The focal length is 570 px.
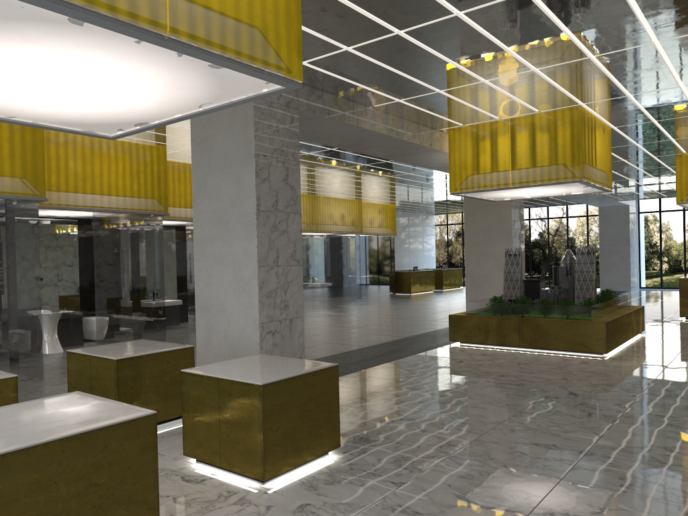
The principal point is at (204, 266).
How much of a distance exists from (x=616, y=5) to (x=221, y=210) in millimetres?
6600

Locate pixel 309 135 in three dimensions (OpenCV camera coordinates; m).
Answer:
(2.45, -3.06, 13.37)

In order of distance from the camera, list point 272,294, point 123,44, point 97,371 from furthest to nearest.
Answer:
point 272,294 > point 97,371 > point 123,44

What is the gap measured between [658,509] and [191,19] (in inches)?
245

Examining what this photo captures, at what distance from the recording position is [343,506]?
5.73 metres

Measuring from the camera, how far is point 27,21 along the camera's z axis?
12.9ft

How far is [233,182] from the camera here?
10483mm

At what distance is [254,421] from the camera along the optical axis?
6.23m

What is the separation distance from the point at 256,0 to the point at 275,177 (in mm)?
5612

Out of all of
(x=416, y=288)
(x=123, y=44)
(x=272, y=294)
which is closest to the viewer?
(x=123, y=44)

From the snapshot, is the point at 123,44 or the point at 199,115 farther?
the point at 199,115

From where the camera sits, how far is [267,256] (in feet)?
33.9

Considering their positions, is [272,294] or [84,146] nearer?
[272,294]

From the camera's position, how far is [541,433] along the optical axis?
7.93 meters

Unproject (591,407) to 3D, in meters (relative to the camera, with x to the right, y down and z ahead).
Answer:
(6.18, 2.25, 9.17)

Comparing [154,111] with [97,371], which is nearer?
[154,111]

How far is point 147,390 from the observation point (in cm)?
840

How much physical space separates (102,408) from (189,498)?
1.56m

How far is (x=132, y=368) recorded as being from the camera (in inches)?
323

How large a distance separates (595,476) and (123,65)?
6577 millimetres

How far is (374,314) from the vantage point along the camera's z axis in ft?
82.3

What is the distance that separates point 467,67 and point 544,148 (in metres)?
4.93

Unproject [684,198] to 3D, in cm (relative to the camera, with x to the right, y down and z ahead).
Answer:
(1709, -243, 2039)
